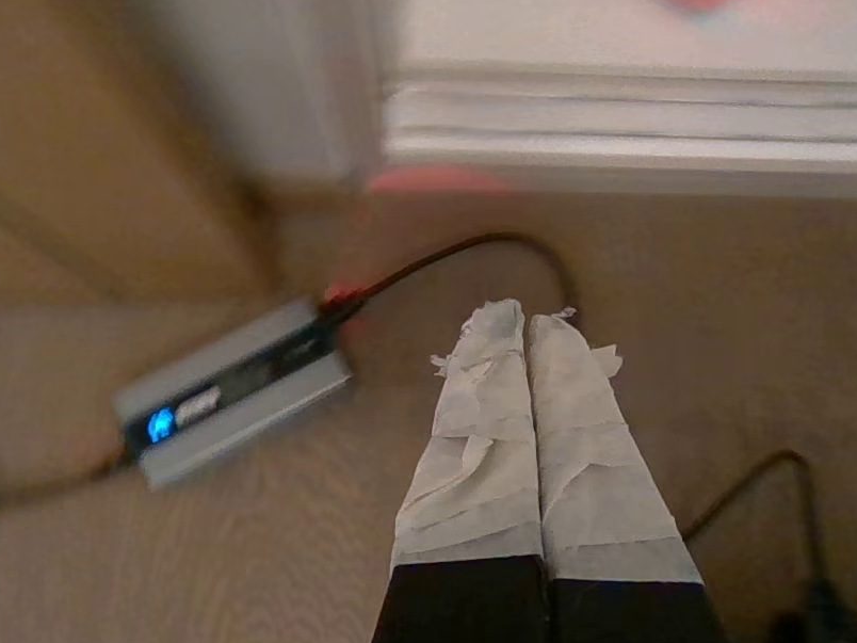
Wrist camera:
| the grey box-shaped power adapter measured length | 22.0 centimeters. |
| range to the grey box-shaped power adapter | 67.5 centimeters. |
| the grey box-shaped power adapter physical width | 10.3 centimeters. |
